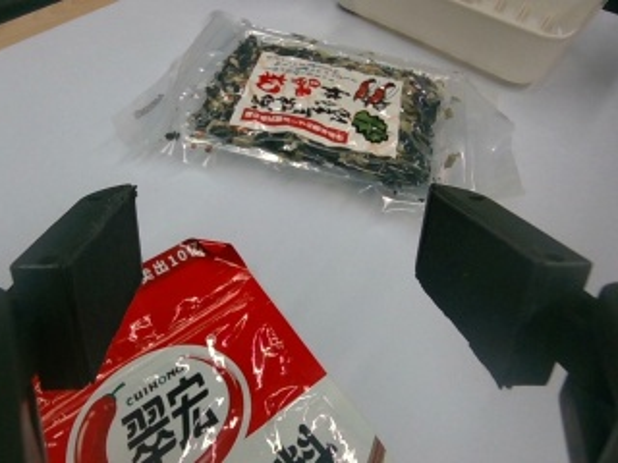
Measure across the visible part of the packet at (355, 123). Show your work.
Physical size ≈ 27.8 cm
Edge pixels: (162, 77), (515, 162)
Size in the image = √((515 - 162)² + (162 - 77)²) = 363 px
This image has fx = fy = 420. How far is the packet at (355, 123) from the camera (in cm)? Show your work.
Distance = focal length × physical size / size in the image = 420 × 27.8 / 363 = 32.2 cm
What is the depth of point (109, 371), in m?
0.201
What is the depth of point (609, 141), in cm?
33.7
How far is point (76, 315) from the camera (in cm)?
7.3
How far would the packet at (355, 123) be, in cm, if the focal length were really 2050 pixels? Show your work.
Distance = focal length × physical size / size in the image = 2050 × 27.8 / 363 = 157.0 cm
